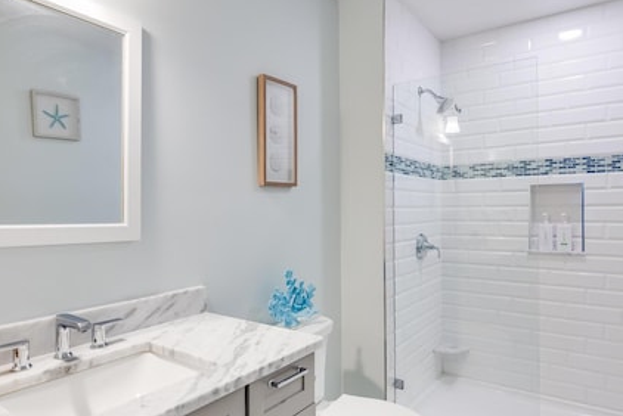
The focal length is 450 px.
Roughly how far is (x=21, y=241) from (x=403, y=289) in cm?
195

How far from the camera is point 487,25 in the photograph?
290cm

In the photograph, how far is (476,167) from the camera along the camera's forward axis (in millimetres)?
2768

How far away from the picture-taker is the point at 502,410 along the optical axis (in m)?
2.52

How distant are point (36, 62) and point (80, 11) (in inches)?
8.4

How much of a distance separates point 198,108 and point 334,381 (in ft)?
5.23

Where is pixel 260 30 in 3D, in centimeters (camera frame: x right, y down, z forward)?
(-22, -78, 195)

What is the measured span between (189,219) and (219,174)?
22cm

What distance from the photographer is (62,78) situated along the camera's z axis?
1261 millimetres

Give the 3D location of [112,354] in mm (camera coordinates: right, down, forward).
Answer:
(-551, 408, 1223)

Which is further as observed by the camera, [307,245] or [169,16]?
[307,245]

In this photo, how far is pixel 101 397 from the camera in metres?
1.18

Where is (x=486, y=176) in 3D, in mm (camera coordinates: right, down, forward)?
(1083, -196, 2782)

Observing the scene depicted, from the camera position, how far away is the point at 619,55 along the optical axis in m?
2.60

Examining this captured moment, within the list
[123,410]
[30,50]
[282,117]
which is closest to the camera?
[123,410]

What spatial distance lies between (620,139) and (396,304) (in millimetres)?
1611

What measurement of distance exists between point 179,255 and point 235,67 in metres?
0.80

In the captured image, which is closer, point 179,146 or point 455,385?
point 179,146

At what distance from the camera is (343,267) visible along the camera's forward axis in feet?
8.17

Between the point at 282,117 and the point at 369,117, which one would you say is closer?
the point at 282,117

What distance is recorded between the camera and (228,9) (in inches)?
70.4

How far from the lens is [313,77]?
2286 mm

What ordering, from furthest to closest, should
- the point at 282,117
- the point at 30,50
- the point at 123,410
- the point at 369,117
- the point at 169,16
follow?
the point at 369,117 → the point at 282,117 → the point at 169,16 → the point at 30,50 → the point at 123,410
